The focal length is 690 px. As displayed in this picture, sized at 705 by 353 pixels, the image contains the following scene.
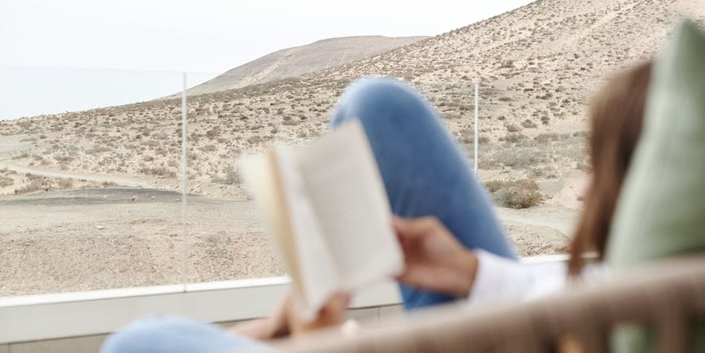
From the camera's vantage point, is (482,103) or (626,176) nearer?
(626,176)

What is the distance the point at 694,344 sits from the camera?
46 cm

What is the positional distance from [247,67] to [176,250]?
8871 mm

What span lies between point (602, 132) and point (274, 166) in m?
0.38

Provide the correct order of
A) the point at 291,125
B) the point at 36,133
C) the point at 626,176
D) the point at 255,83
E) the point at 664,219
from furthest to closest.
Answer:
1. the point at 255,83
2. the point at 291,125
3. the point at 36,133
4. the point at 626,176
5. the point at 664,219

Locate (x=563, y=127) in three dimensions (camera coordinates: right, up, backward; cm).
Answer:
(154, 36, -504)

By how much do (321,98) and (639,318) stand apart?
3.97 meters

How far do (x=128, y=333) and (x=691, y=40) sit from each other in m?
0.67

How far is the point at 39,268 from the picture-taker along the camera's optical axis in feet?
12.1

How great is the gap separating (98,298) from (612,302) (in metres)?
2.75

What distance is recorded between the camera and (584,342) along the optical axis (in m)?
0.44

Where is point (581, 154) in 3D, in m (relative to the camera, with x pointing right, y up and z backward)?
(1.58, 0.15, -4.77)

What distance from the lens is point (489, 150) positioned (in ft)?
14.1

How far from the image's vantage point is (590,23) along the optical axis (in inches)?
795

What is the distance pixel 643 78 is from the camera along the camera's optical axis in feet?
2.61

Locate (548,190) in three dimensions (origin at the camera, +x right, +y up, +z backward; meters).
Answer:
(1.45, -0.11, -5.12)

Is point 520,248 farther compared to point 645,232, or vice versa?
point 520,248

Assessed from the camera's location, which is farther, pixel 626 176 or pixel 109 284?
pixel 109 284

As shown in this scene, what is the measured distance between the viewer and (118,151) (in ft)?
12.3

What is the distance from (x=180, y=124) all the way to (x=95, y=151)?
18.1 inches

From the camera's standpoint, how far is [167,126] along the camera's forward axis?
148 inches

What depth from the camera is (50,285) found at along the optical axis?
12.0ft

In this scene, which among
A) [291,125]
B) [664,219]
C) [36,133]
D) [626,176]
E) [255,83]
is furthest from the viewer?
[255,83]
